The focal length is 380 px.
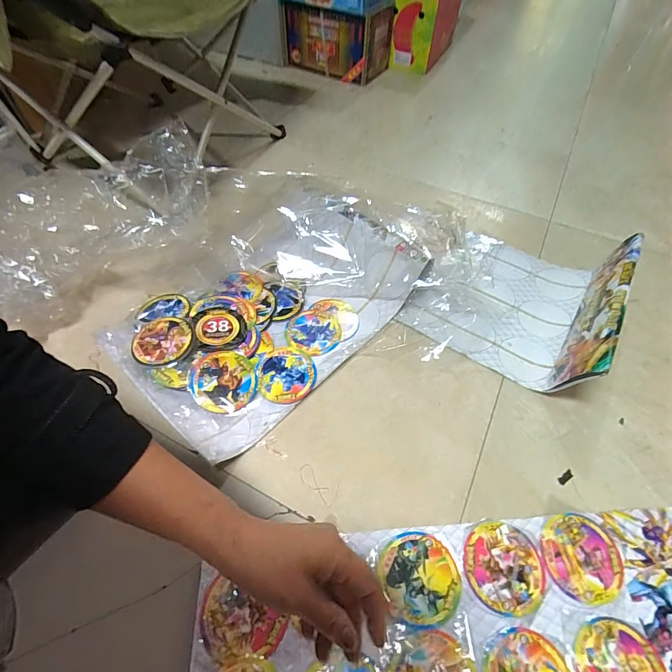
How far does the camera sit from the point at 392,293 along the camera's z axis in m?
0.692

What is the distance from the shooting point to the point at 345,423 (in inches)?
22.88

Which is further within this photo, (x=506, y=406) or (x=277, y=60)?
(x=277, y=60)

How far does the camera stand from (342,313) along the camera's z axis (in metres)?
0.700

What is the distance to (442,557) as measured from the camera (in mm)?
467

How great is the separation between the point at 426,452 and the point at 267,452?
231mm

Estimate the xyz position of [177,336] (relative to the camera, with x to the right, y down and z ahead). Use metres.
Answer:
(-0.259, 0.001, 0.620)

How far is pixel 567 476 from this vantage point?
1.765ft

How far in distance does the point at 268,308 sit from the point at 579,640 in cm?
61.8

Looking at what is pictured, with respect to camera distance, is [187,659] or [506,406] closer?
[187,659]

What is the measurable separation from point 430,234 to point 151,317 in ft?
1.897

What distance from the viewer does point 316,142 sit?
3.536ft

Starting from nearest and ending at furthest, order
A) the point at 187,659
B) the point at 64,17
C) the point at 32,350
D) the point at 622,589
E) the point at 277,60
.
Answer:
the point at 32,350 → the point at 187,659 → the point at 622,589 → the point at 64,17 → the point at 277,60

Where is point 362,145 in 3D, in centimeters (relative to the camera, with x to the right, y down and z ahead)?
(7.3, -52.7, 105.3)

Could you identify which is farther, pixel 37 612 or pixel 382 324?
pixel 382 324

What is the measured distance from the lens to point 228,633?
1.371 feet

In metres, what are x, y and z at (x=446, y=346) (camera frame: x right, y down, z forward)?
(0.190, 0.017, 0.653)

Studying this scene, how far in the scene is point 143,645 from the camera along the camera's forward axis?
16.58 inches

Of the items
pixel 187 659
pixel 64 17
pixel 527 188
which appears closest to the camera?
pixel 187 659

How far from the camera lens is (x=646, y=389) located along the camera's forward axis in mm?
629

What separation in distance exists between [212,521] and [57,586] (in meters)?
0.335

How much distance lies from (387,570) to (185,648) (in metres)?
0.237

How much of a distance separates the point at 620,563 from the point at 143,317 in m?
0.780
